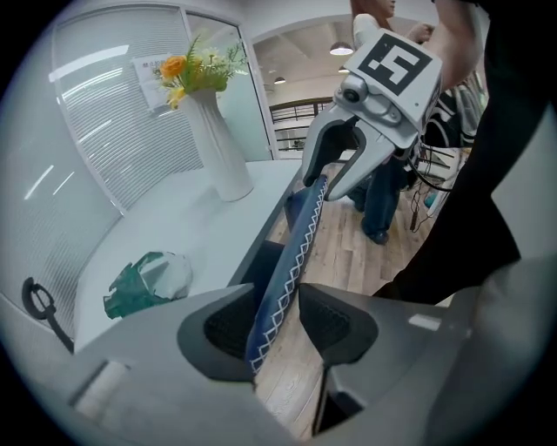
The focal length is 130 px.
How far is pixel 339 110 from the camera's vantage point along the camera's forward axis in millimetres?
118

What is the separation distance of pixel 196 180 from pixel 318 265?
91.3cm

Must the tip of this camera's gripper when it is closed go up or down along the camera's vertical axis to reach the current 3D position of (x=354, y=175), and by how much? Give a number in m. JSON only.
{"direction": "up", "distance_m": 0.104}

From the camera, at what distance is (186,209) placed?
0.342 m

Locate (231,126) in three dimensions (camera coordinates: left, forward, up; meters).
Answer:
(0.771, 1.911, 1.646)

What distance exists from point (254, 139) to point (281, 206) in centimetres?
222.8

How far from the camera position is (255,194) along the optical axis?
305mm

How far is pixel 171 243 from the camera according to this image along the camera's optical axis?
0.252 metres

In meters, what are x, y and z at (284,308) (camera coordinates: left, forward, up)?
(-0.006, 0.091, -0.068)

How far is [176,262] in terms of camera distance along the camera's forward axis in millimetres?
167

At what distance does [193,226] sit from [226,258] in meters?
0.148

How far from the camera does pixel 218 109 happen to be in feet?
0.637

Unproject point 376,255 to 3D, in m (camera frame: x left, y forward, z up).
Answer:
(-0.743, 0.820, -0.254)

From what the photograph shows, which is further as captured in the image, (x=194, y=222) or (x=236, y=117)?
(x=236, y=117)

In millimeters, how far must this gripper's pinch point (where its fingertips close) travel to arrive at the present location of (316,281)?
840

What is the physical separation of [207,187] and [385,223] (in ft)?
3.778

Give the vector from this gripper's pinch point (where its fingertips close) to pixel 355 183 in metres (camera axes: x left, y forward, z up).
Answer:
(-0.079, 0.019, 0.096)

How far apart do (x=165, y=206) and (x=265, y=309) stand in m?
0.533

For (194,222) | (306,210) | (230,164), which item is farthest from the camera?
(194,222)

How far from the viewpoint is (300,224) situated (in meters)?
0.124

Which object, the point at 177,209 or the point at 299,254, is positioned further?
the point at 177,209

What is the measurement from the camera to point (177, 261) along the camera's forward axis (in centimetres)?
17.3

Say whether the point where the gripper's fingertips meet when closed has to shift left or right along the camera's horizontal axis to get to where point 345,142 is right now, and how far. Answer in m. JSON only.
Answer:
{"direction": "right", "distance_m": 0.092}

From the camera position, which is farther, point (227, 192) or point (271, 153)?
point (271, 153)

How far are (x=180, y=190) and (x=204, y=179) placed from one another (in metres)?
0.126

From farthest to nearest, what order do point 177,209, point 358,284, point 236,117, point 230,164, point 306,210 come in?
point 236,117
point 358,284
point 177,209
point 230,164
point 306,210

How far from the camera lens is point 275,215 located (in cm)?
26.3
